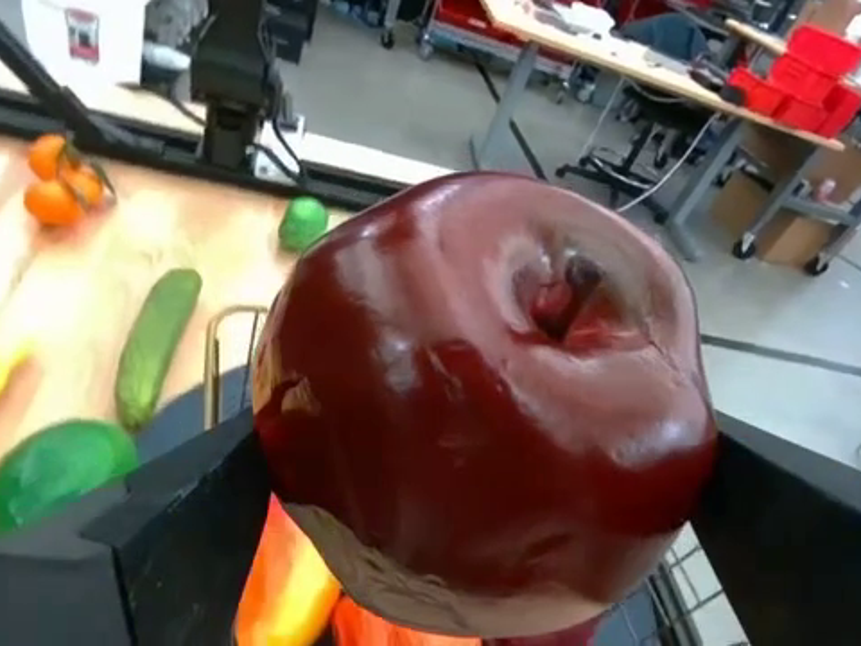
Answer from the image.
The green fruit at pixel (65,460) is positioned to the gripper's left.
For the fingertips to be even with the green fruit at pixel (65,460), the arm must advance 16.5 centimeters.
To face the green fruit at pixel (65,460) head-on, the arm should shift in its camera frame down.
